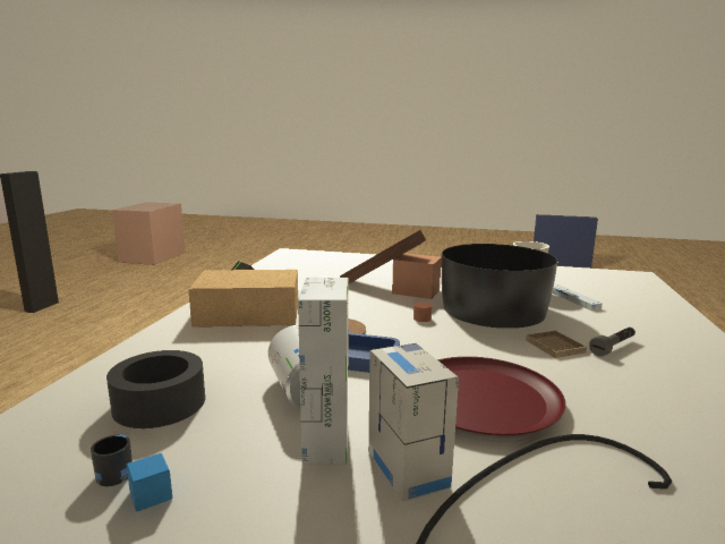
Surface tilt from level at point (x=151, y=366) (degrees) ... 90
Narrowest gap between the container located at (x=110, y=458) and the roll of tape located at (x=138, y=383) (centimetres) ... 6.4
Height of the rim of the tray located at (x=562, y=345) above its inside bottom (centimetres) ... 0.8
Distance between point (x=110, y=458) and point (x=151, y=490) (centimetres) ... 5.7
